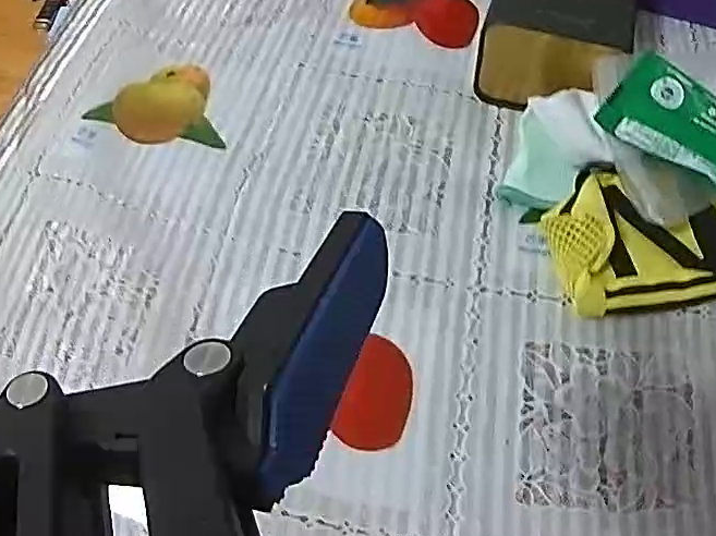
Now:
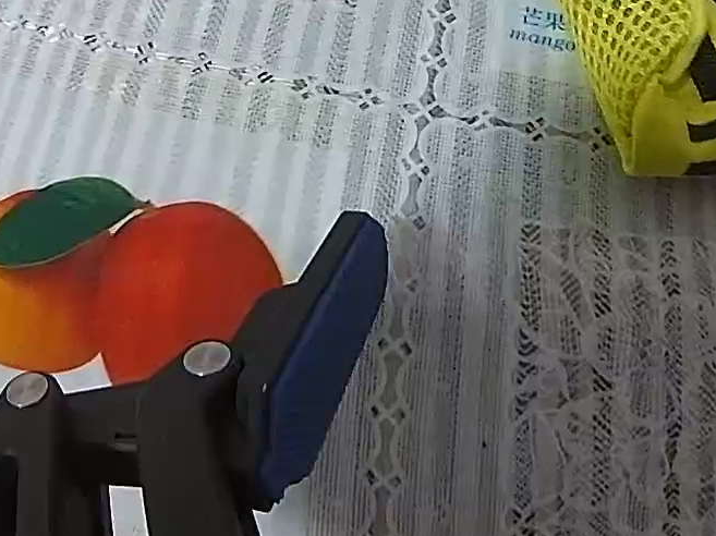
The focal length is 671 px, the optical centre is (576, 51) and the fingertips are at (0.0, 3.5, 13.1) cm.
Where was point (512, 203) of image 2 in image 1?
[520, 332]
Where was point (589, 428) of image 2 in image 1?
[559, 436]
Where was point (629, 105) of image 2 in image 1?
[573, 283]
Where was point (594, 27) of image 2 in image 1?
[558, 244]
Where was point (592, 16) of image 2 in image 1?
[557, 239]
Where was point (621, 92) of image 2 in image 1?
[570, 276]
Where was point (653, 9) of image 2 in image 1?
[586, 235]
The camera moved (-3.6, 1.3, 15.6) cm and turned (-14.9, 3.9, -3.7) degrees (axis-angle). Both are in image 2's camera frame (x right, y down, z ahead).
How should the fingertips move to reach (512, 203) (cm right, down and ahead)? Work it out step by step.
Match in image 1: (520, 332)
Lens distortion: too large to triangulate
Depth ≈ 14.4 cm
Right of the camera = (x − centre x) × depth / focal length = (512 − 576) × 14.4 / 671 = -1.4 cm
Down from the camera = (y − centre y) × depth / focal length = (203 − 51) × 14.4 / 671 = 3.3 cm
Offset = (right, down, depth) − fingertips = (-1.4, 3.3, 14.4) − (0.0, 3.5, 13.1) = (-1.4, -0.2, 1.3) cm
Between the fingers? maybe
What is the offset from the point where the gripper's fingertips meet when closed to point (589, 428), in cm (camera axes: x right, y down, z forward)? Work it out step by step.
Match in image 1: (559, 436)
Lens distortion: too large to triangulate
Depth ≈ 12.2 cm
Right of the camera ≈ 0.3 cm
Down from the camera ≈ 7.7 cm
Offset = (right, down, depth) − fingertips = (0.3, 7.7, 12.2) − (0.0, 3.5, 13.1) = (0.3, 4.2, -0.9) cm
Between the fingers? no
